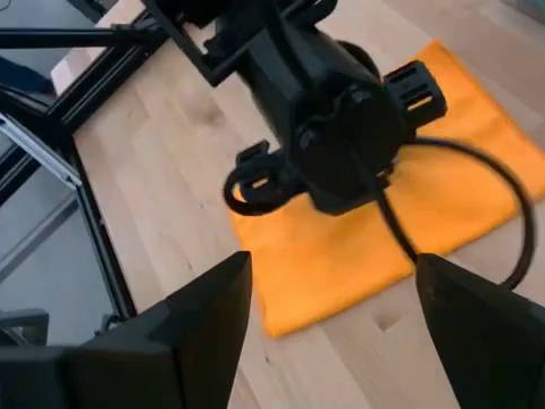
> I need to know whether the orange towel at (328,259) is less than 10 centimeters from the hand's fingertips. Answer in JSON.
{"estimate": false}
